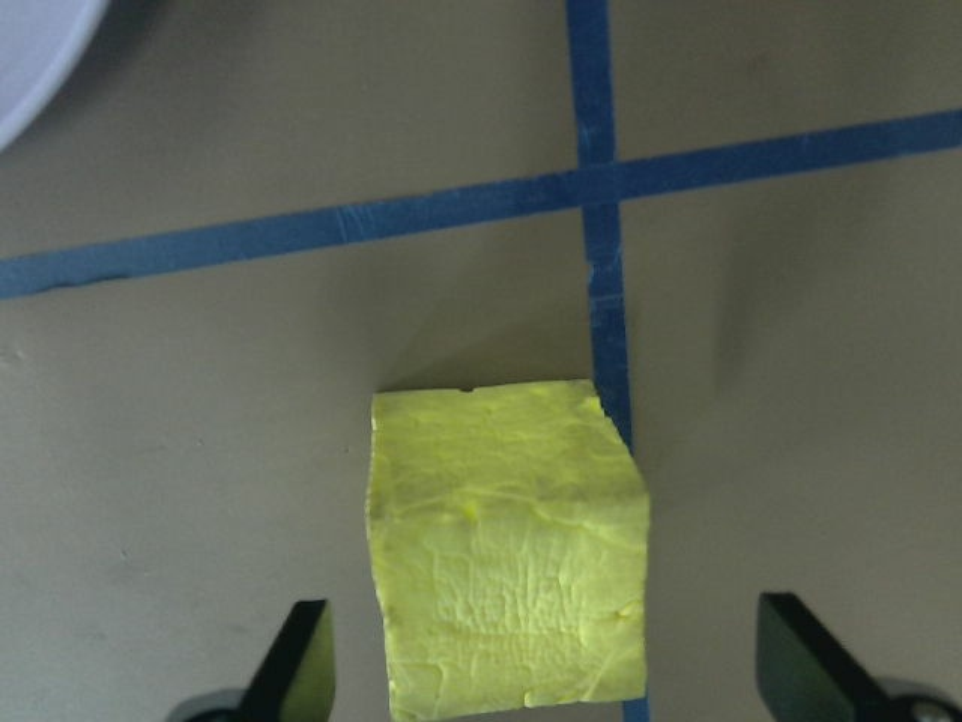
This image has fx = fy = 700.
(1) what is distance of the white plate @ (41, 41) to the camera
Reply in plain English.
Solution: It's roughly 5.3 inches from the lens.
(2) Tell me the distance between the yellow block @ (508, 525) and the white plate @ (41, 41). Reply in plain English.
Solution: Approximately 5.3 inches.
